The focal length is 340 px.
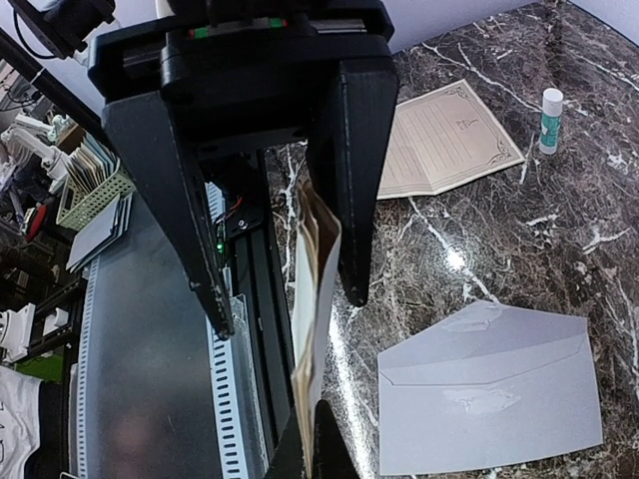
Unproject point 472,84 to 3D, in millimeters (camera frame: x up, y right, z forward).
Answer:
(240, 249, 449)

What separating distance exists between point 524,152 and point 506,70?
6.94 inches

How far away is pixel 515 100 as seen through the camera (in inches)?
15.83

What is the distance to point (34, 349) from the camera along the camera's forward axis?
0.638 meters

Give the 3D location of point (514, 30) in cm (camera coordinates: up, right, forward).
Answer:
(38.2, 37.1, 46.4)

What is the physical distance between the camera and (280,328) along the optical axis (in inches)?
16.08

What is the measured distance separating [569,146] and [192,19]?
0.444 m

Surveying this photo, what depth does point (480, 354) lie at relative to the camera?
291 millimetres

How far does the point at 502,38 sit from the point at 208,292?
25.23 inches

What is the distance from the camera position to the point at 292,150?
0.549 meters

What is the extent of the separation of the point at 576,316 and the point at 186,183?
0.349 m

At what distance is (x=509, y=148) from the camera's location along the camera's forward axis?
375 mm

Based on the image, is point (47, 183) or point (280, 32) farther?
point (47, 183)

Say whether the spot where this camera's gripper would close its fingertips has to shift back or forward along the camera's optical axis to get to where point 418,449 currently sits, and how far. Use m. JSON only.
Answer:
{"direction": "forward", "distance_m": 0.179}

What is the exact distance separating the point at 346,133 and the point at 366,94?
0.044ft

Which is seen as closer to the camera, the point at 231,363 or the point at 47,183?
the point at 231,363

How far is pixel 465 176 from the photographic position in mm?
386

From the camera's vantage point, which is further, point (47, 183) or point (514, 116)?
point (47, 183)

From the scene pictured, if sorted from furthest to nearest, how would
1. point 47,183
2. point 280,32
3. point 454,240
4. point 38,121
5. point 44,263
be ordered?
point 47,183 > point 44,263 > point 38,121 > point 454,240 > point 280,32

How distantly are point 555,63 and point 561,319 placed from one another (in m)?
0.408

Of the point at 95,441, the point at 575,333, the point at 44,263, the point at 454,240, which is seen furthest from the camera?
the point at 44,263

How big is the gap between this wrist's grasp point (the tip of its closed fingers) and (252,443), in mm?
319

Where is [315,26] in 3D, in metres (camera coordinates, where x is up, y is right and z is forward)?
(0.069, 0.001, 0.096)

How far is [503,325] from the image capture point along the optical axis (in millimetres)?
292

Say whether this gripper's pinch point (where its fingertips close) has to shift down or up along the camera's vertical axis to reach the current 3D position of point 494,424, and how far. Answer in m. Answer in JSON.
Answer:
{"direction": "down", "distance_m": 0.118}

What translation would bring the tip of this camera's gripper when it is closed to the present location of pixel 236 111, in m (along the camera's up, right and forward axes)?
(0.100, -0.028, 0.026)

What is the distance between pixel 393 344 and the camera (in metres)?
0.338
